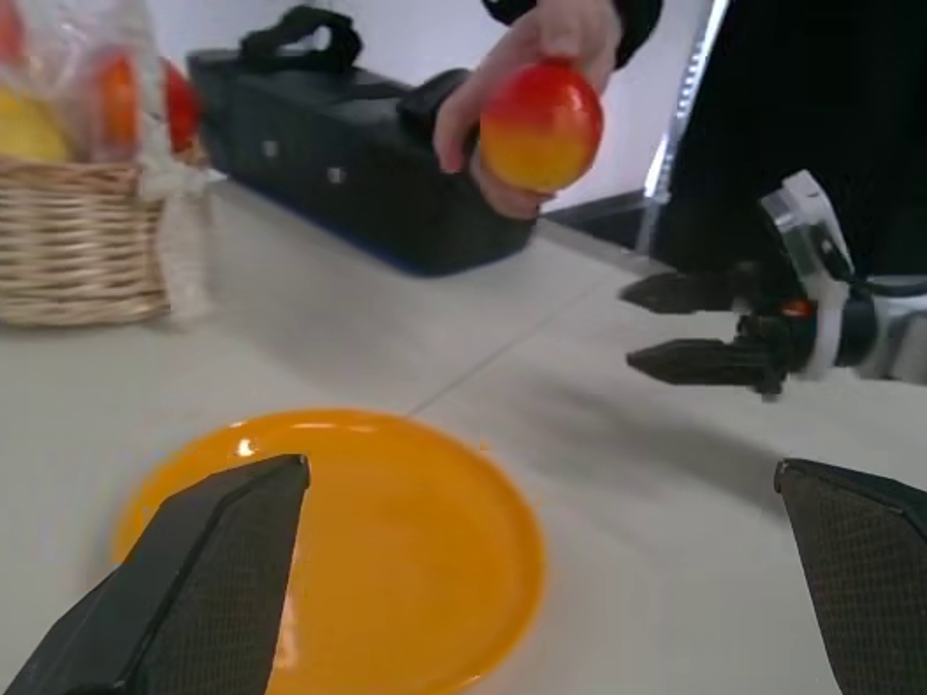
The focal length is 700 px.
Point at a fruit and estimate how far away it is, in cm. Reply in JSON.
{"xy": [537, 124], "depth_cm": 37.7}
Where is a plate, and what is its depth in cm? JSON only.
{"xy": [359, 563], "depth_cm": 32.9}
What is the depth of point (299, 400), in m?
0.43
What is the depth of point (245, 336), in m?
0.47
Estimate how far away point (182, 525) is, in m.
0.07
